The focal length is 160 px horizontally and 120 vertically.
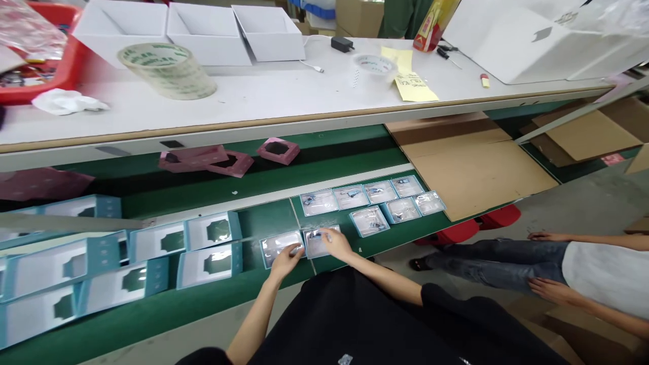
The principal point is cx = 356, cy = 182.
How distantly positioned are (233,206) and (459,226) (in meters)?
1.303

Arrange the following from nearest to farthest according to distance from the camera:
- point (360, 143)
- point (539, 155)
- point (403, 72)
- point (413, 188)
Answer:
1. point (403, 72)
2. point (413, 188)
3. point (360, 143)
4. point (539, 155)

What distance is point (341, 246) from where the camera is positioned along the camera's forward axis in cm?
46.6

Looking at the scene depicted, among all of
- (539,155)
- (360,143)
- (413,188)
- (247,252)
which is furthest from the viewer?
(539,155)

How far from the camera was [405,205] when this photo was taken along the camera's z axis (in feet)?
2.382

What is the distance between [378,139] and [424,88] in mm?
487

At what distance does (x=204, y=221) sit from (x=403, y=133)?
3.607 ft

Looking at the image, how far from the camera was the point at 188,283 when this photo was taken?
49.5 cm

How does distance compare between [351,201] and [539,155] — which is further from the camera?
[539,155]

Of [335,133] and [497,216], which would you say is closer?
[335,133]

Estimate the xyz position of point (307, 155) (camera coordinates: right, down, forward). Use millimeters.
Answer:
(-246, -177, 799)

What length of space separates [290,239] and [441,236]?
0.971m

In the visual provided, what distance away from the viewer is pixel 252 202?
665 millimetres

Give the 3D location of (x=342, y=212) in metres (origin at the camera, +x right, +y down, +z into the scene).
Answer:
(-0.062, 0.177, 0.696)

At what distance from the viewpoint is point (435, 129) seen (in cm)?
101.5

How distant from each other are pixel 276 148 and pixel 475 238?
2.408 m

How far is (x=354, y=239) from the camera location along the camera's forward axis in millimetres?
665

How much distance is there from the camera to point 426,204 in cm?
75.4

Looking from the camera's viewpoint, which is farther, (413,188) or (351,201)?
(413,188)

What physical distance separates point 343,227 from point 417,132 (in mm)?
839

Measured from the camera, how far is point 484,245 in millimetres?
1080

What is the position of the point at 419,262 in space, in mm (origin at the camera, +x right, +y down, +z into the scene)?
(519, 874, 1302)

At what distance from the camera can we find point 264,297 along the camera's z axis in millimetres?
390
